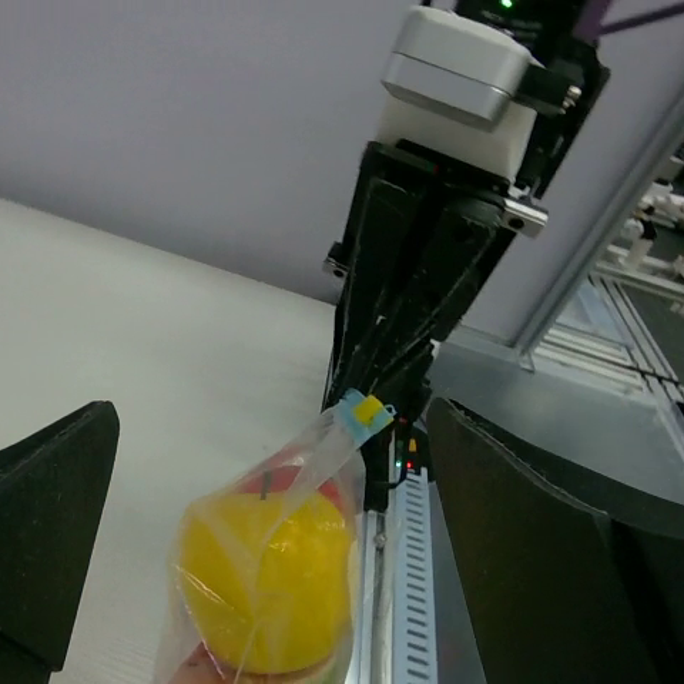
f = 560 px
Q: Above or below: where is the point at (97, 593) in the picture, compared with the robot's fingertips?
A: The point at (97, 593) appears below the robot's fingertips in the picture.
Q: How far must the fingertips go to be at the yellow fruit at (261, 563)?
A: Estimated at 8.5 centimetres.
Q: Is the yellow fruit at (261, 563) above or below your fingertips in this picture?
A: The yellow fruit at (261, 563) appears below the fingertips in the picture.
